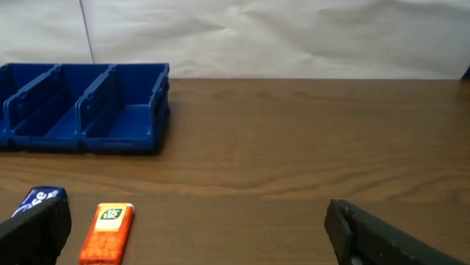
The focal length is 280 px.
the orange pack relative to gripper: left: 9.2 centimeters, down: 15.0 centimeters, forward: 10.6 centimeters
